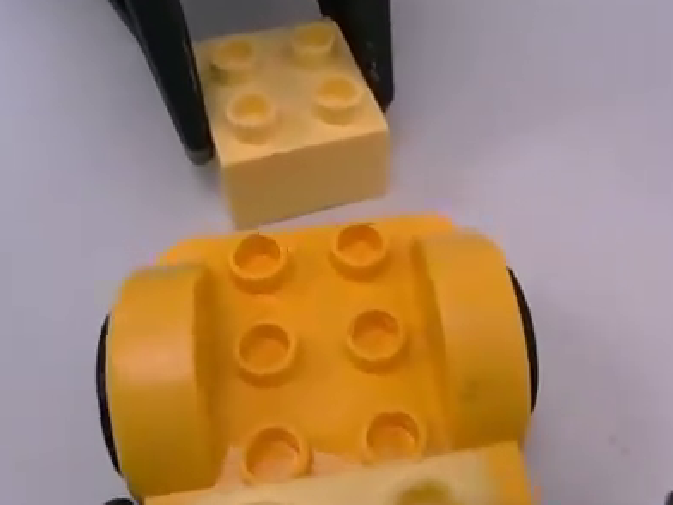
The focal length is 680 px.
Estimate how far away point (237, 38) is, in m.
0.137
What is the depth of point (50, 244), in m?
0.136
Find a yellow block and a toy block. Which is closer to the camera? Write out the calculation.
Yellow block: pixel (299, 129), depth ≈ 12.7 cm
Toy block: pixel (277, 356), depth ≈ 10.1 cm
Compare the depths: 10.1 < 12.7
Answer: toy block
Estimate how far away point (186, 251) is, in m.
0.111
